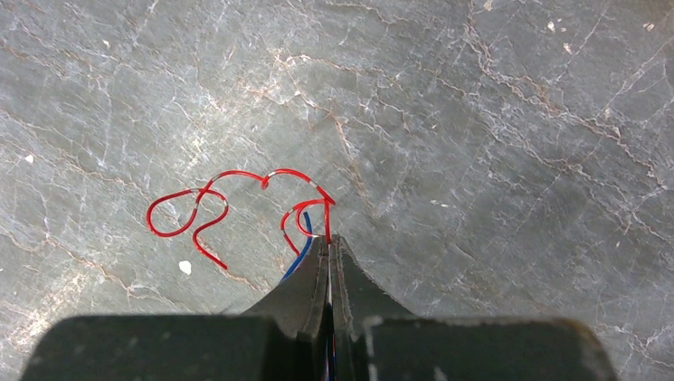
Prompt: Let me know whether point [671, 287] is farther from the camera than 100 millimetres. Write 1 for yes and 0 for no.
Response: 1

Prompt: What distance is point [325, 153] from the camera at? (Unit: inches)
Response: Point [325, 153] appears at a camera distance of 6.9 inches.

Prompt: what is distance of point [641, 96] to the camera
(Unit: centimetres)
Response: From where the picture was taken, point [641, 96] is about 15.4 centimetres away.

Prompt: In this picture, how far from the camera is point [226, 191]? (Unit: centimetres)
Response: The camera sees point [226, 191] at a depth of 18.5 centimetres.

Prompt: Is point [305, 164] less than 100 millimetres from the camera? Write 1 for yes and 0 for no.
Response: 0

